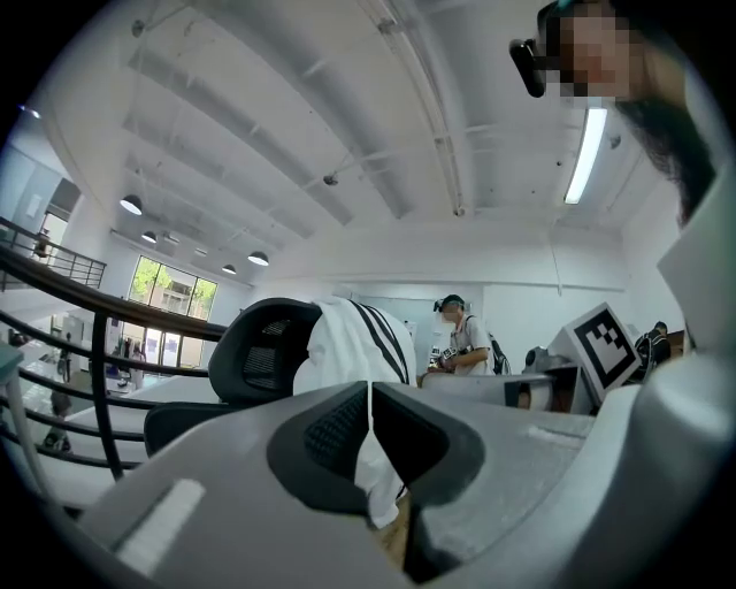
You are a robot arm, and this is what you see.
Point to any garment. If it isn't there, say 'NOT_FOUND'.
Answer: 346,346
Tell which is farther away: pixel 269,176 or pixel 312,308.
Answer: pixel 269,176
